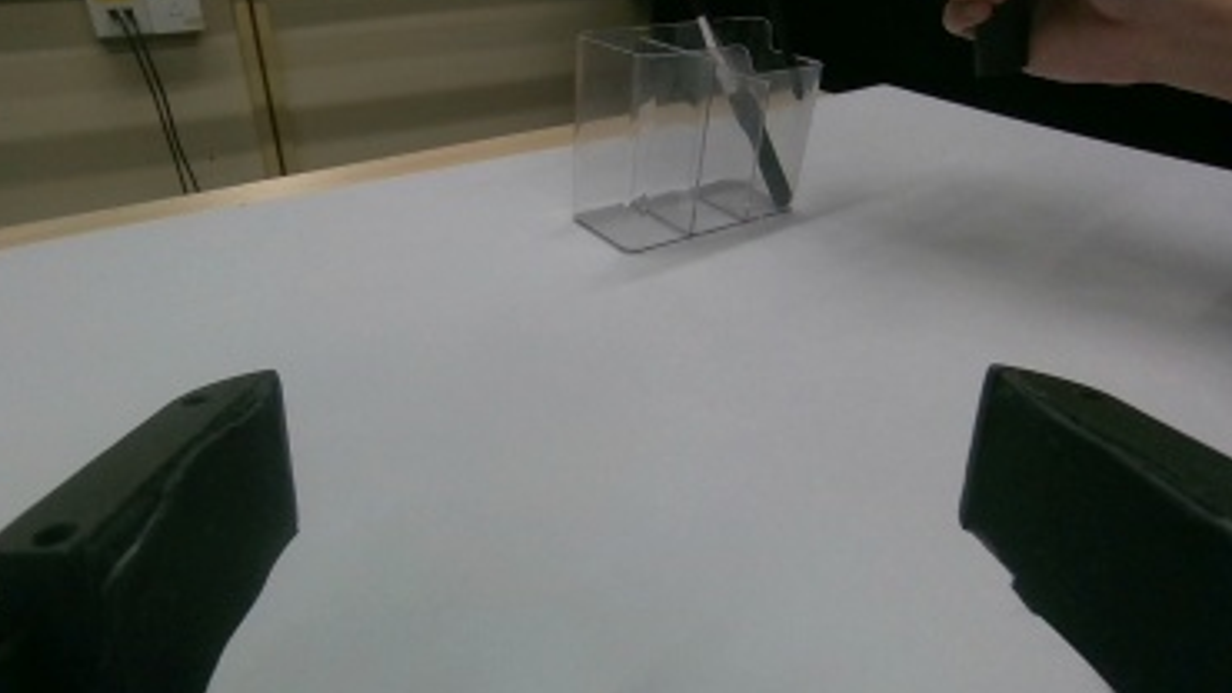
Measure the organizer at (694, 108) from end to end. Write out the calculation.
Real span: about 13.1 cm
Edge pixels: (577, 134), (807, 134)
Apparent span = 807 - 577 = 230 px
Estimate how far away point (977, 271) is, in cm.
37.4
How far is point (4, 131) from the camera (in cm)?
117.7
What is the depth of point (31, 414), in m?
0.262
